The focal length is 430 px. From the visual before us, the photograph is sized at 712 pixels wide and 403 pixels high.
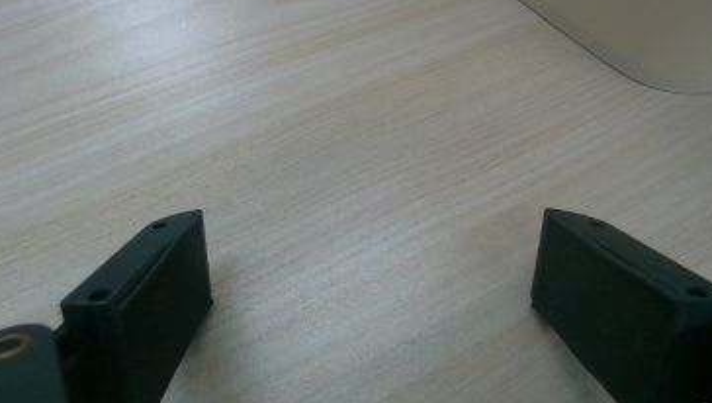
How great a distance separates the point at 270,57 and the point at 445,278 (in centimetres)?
9.3

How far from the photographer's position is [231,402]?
3.60 inches

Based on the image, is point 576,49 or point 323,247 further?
point 576,49

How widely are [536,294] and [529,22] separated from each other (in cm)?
10.5

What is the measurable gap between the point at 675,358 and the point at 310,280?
0.072 meters

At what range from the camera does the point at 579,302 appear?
80 mm

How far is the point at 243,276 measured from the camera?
10.5cm

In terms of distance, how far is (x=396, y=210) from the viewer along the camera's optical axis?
0.383ft

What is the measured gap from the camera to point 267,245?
4.33 inches

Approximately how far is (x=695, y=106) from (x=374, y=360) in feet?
0.429

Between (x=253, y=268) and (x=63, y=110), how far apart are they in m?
0.083

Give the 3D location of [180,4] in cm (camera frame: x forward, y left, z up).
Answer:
(15.6, 6.5, 7.3)

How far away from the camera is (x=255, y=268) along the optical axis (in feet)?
0.350

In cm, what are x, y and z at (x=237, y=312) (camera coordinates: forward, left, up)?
(10.1, 2.9, -2.7)

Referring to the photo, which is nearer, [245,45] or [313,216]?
[313,216]

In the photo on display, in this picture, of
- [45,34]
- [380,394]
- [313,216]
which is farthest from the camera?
[45,34]

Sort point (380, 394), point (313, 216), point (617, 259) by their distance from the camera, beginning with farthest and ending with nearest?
1. point (313, 216)
2. point (380, 394)
3. point (617, 259)

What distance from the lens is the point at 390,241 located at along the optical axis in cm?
11.2

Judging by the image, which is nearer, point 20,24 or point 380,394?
point 380,394

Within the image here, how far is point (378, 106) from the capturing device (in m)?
0.135

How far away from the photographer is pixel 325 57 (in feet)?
0.475

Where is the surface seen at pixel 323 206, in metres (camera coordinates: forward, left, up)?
(0.116, 0.009, -0.001)

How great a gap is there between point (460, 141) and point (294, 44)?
67mm
